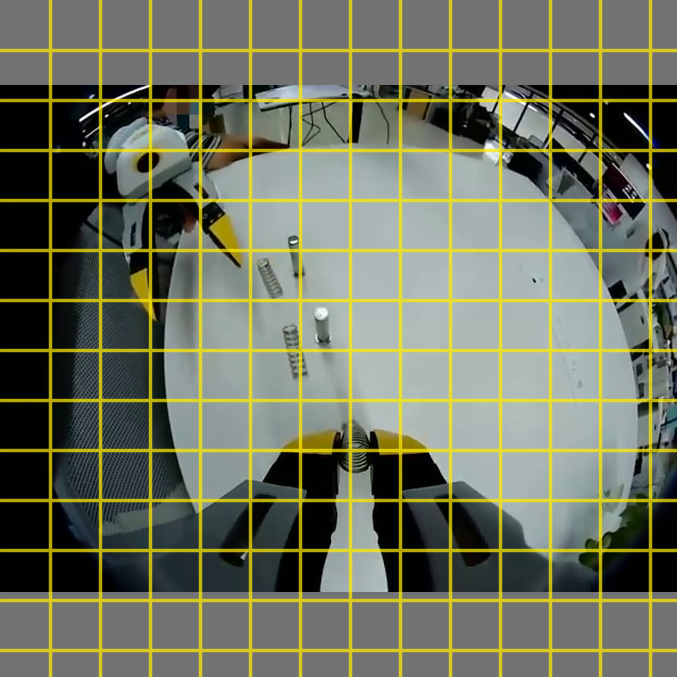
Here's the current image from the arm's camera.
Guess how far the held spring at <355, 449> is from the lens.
11 centimetres.
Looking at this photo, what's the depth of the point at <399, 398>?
21 centimetres.
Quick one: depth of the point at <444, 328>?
24 centimetres.
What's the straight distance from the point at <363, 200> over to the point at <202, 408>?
37 centimetres.
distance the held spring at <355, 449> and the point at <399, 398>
11 centimetres.
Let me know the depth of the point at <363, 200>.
32 centimetres.
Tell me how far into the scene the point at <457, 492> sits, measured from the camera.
5 centimetres.
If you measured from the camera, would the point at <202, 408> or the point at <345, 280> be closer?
The point at <202, 408>.
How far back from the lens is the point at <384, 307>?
25 centimetres.
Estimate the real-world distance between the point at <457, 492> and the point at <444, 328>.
22 centimetres.
